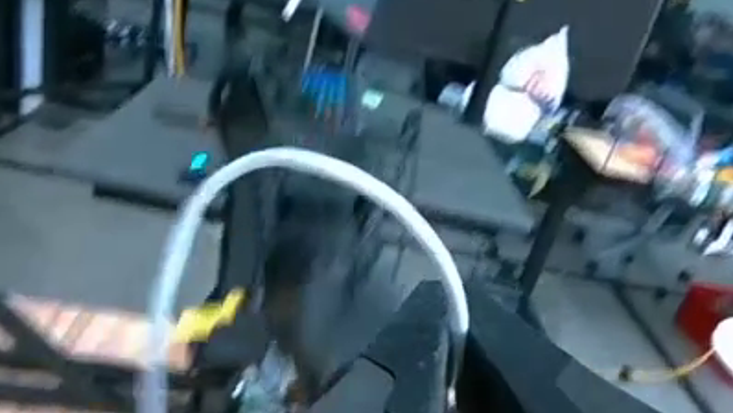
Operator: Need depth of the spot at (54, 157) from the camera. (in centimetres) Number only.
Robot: 295.4
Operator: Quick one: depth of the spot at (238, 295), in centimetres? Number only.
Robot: 66.6
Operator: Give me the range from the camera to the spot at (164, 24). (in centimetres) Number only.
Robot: 313.6
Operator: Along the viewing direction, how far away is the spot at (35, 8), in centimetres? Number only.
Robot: 291.8
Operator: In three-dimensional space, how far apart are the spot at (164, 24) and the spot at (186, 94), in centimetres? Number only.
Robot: 200.0
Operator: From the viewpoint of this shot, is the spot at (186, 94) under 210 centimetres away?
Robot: Yep
